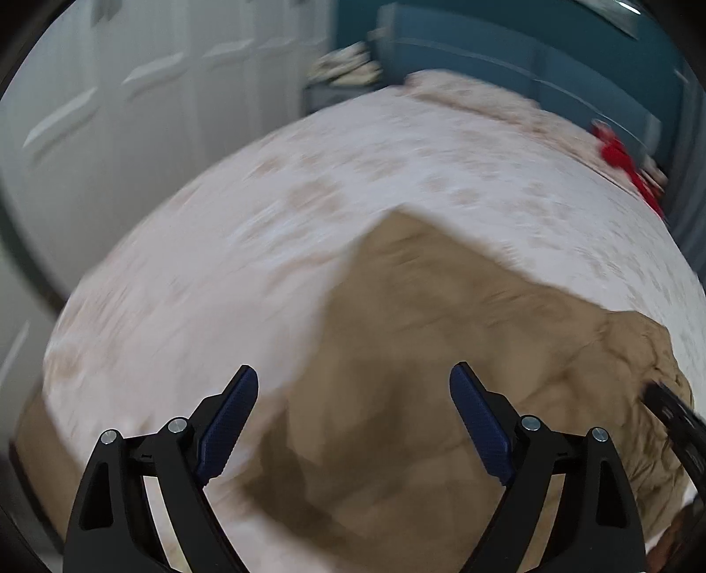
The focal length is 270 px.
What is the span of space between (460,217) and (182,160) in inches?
41.98

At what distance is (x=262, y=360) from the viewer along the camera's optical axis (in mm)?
213

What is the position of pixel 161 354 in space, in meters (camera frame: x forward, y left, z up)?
(0.201, 0.177, -0.053)

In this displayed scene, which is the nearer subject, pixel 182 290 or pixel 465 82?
pixel 182 290

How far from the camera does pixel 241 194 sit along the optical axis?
0.37 m

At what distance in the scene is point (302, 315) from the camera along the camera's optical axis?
246 mm

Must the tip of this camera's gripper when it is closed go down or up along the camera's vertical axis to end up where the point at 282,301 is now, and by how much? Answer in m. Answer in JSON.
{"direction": "up", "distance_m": 0.030}

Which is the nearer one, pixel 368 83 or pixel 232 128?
pixel 232 128

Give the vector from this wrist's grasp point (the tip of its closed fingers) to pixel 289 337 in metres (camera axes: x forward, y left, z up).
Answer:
(0.099, 0.056, -0.001)

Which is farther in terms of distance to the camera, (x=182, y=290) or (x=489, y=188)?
(x=489, y=188)

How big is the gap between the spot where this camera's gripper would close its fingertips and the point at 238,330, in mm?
142

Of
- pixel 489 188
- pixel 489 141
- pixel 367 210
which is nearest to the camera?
pixel 367 210

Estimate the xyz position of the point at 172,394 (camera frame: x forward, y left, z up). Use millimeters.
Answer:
(181, 152, -82)

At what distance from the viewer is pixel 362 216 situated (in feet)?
1.14

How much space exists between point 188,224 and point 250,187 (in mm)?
115

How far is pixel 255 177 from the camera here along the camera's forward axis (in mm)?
399

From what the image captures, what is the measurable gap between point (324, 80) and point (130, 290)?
1.75m

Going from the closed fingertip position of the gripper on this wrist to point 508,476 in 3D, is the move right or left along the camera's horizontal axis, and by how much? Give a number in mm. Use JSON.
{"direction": "right", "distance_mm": 41}

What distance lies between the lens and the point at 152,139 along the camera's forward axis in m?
0.66

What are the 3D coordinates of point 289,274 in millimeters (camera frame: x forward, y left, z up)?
(276, 67, 22)

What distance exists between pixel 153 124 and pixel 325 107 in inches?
44.94

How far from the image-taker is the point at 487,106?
0.94m

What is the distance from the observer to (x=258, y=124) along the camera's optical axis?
46.19 inches

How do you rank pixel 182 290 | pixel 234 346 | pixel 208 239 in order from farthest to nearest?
pixel 208 239 > pixel 182 290 > pixel 234 346

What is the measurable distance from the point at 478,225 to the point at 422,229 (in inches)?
6.87

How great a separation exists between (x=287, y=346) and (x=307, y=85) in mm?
1825

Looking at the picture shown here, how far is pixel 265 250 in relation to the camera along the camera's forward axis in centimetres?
29.5
